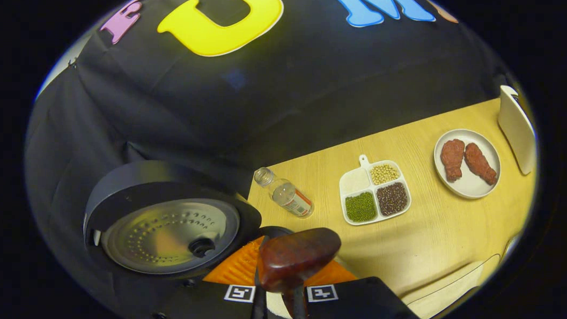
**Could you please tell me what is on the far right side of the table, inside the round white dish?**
Two reddish-brown pieces that look like meat

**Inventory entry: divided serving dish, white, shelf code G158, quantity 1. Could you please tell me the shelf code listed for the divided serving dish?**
G158

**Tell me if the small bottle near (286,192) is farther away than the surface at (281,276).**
yes

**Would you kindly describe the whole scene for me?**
A wide-angle view shows a table with a clear bottle, a white divided dish holding green, dark and pale yellow contents, and a round white dish with two reddish-brown pieces. A dark round device with a metallic disc is at the lower left, and a gripper with orange parts is at the bottom. Behind the table hangs a black cloth with large colorful letters above it.

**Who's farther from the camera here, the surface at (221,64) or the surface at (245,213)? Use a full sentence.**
In this photo, of the surface at (221,64) and the surface at (245,213), the more distant one is the surface at (221,64).

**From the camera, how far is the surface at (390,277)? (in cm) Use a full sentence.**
Seen from the camera, the surface at (390,277) lies at a depth of 20.7 cm.

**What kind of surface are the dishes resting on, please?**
A light wooden table

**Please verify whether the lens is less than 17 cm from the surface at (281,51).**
no

